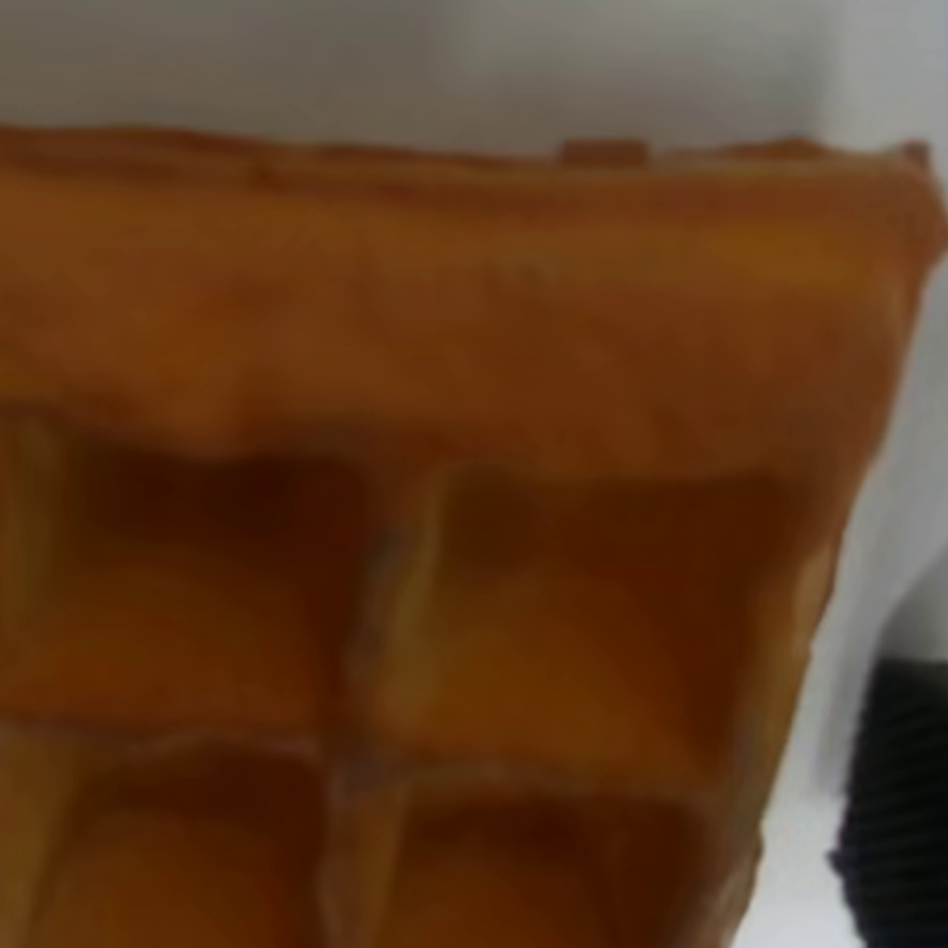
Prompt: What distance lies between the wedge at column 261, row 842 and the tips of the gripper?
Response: 23mm

